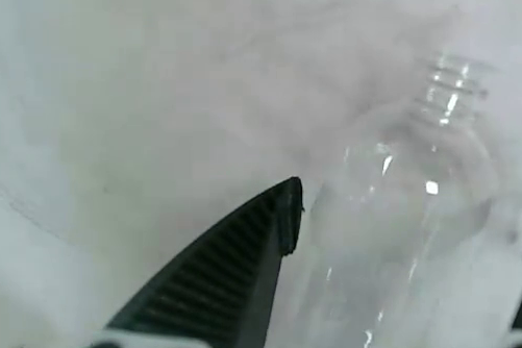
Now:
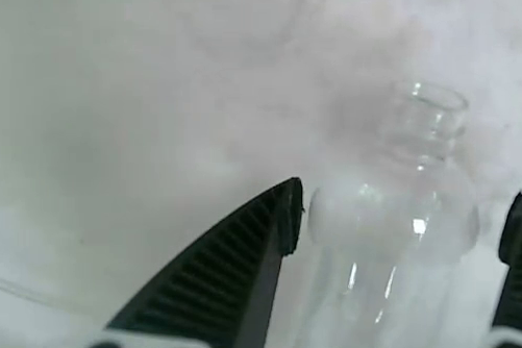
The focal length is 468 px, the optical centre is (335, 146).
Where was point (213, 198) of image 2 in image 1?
[245, 159]
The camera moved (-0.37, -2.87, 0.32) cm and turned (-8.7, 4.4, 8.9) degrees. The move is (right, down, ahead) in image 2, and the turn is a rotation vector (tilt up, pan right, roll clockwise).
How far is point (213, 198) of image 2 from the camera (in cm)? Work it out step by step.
Match in image 1: (245, 159)
Lens distortion: small
With the camera's turn undone = (245, 159) rotated by (8.7, -4.4, -8.9) degrees = (204, 104)
Disparity in y = 104 - 198 = -94 px
Pixels from centre = 104 - 146 = -42 px
Depth = (focal length * move down - pixels from centre * move ahead) / disparity = (468 * (-2.87) - (-42) * 0.32) / (-94) = (-1343.16 - (-13.44)) / (-94) = -1329.72 / (-94) = 14.1 cm
